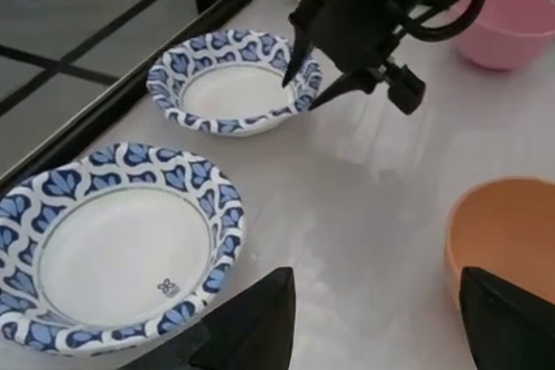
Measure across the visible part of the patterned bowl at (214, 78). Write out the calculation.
Real size ≈ 18.9 cm
Edge pixels: (147, 83), (319, 83)
Size in the image = 319 - 147 = 172 px
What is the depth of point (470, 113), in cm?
54.4
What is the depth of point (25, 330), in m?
0.273
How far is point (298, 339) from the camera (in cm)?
33.1
